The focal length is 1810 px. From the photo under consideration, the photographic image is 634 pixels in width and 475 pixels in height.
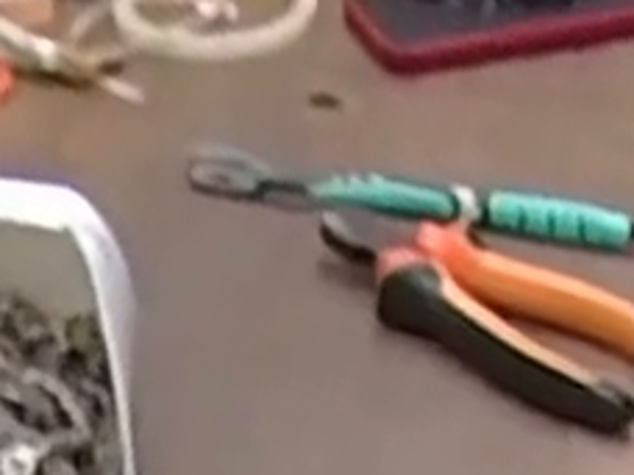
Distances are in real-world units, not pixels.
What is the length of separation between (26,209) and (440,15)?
15.59 inches

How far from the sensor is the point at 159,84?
2.712 feet

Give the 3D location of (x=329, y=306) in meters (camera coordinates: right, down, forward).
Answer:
(0.005, 0.026, 0.668)

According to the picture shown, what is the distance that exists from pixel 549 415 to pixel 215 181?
199 millimetres

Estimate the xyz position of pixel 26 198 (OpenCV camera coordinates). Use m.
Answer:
(-0.091, -0.012, 0.575)

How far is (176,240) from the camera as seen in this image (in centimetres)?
71.5

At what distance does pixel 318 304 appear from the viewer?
2.195 feet

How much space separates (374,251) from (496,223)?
0.194 ft

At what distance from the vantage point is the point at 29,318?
61.2 centimetres

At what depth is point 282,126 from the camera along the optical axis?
0.81 meters

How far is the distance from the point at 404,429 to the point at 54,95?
0.29 m

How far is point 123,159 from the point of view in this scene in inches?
30.98

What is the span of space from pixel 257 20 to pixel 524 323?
1.015 ft

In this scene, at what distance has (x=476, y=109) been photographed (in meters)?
0.82

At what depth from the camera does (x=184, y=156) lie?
763 millimetres

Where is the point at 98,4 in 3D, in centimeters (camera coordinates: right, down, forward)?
(-10.5, -11.3, 88.9)

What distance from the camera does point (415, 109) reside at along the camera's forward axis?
82.3 centimetres
